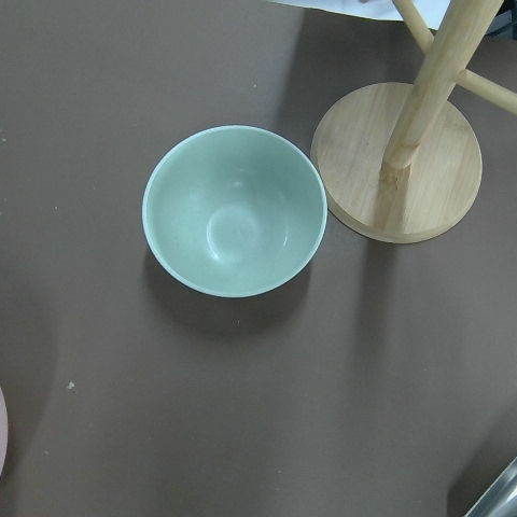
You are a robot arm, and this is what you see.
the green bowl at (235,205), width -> 5 in.
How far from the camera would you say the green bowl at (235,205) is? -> 16 in.
